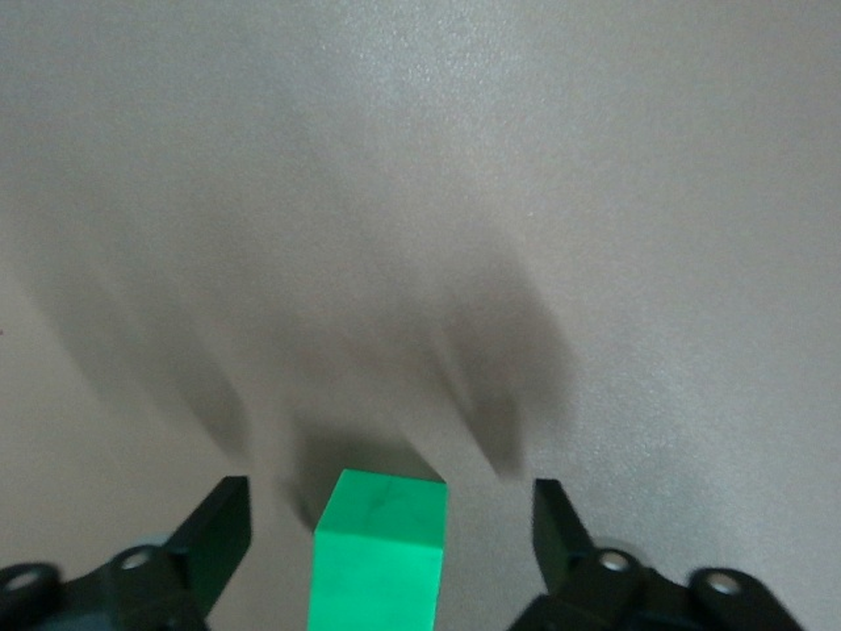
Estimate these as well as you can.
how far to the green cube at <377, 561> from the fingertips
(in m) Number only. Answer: 0.04
